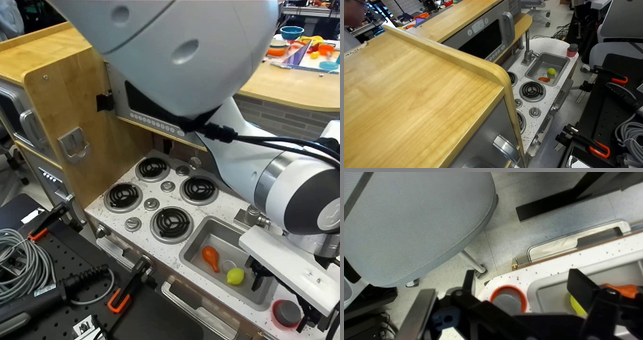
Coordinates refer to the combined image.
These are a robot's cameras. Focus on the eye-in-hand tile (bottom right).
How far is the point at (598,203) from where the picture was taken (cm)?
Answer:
79.3 centimeters.
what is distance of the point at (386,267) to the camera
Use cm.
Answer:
Somewhere near 45.0 centimeters.
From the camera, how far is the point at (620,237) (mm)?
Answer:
The point at (620,237) sits about 288 millimeters away.
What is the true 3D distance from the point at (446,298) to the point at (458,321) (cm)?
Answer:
The distance is about 1.8 centimeters.
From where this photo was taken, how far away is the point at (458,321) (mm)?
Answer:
Depth: 116 millimeters.
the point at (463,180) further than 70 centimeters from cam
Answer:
no
